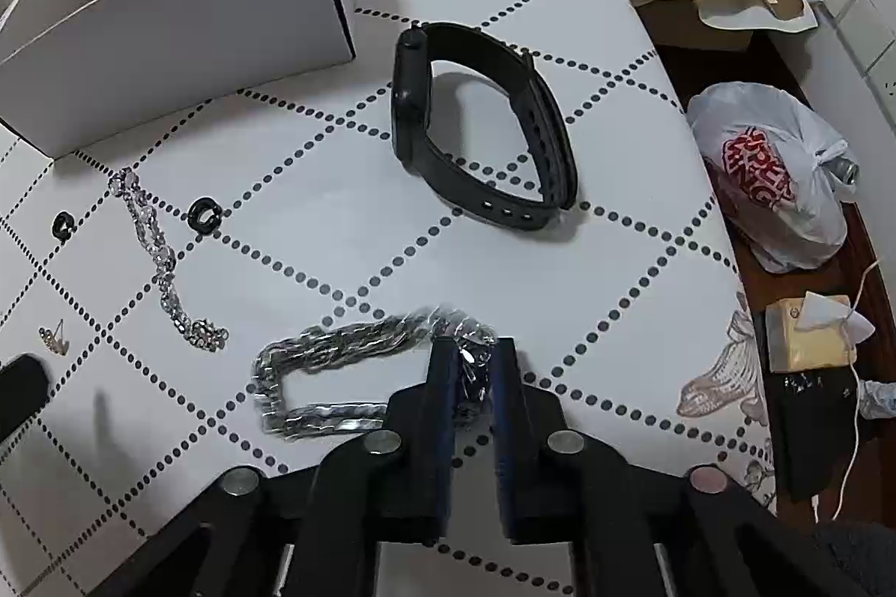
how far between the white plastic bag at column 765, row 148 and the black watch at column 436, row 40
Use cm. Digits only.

46.2

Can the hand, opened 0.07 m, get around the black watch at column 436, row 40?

yep

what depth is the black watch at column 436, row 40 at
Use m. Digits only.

0.147

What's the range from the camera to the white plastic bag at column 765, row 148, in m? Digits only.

0.448

